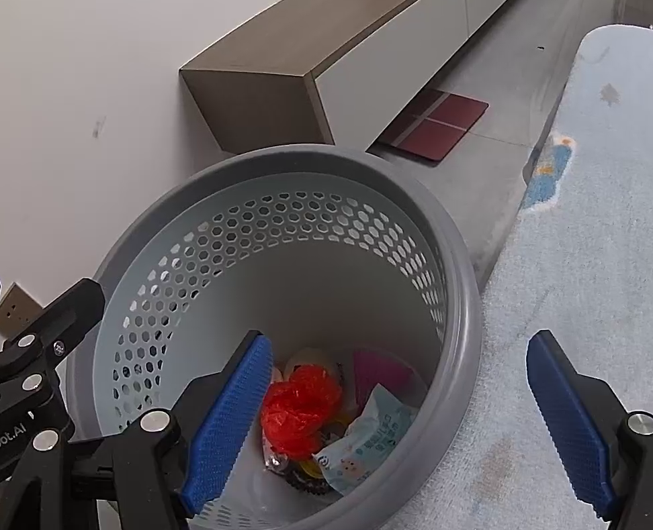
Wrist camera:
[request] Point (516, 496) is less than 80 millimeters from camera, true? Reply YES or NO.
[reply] NO
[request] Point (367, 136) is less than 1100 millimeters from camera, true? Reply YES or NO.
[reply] YES
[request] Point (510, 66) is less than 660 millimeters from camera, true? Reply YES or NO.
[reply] NO
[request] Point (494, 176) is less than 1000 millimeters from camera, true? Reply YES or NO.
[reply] YES
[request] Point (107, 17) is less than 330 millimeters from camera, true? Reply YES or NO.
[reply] NO
